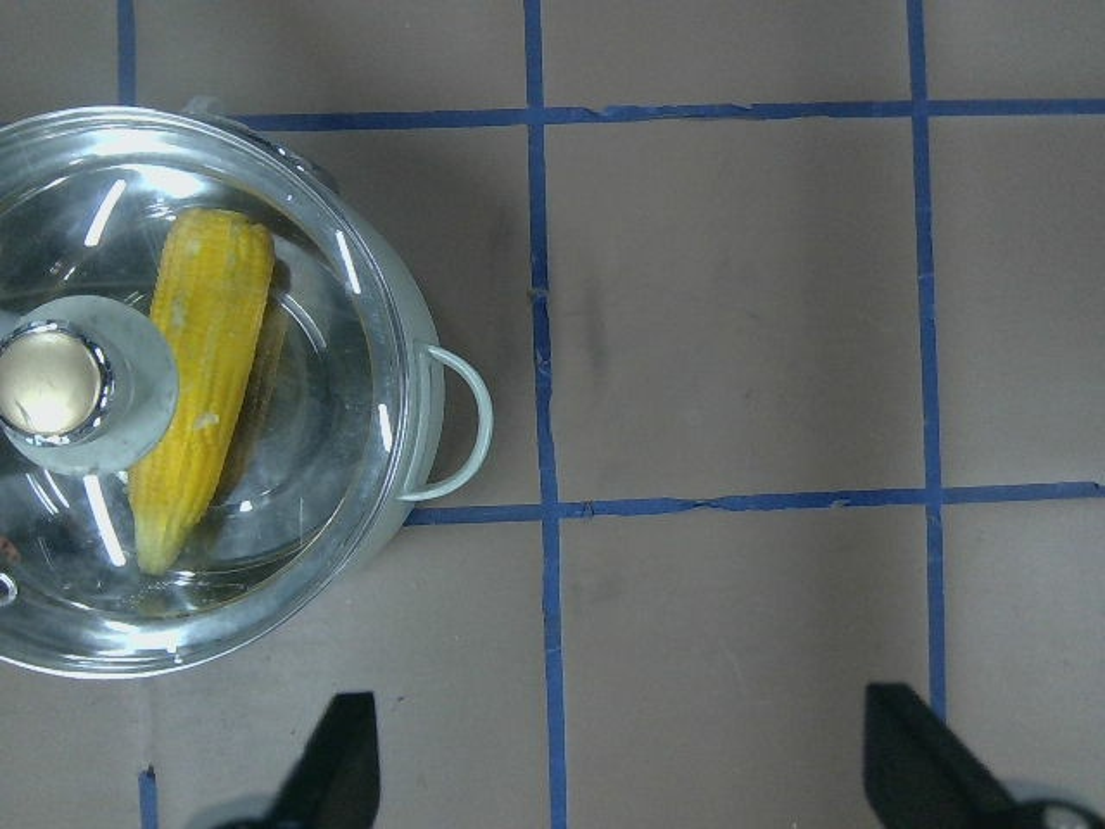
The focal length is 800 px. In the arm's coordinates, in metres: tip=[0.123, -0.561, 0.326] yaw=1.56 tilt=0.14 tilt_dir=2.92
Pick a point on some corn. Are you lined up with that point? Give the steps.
Corn: pixel (199, 398)
Where the gripper would land: (563, 536)
Error right in the image ≈ -0.178 m
Error up in the image ≈ 0.081 m
Image right, in the arm's axes = (cos(yaw), sin(yaw)) = (cos(1.56), sin(1.56)) = (0.011, 1.000)
Image up, in the arm's axes = (-sin(yaw), cos(yaw)) = (-1.000, 0.011)
Move = error right * image right + error up * image up = -0.178 * (0.011, 1.000) + 0.081 * (-1.000, 0.011) = (-0.083, -0.177) m
New position = tip + move = (0.123, -0.561) + (-0.083, -0.177) = (0.040, -0.738) m
Distance to move = sqrt((-0.083)^2 + (-0.177)^2) = 0.195 m
Lined up (within 0.02 m)? 0.195 >= 0.02, so no
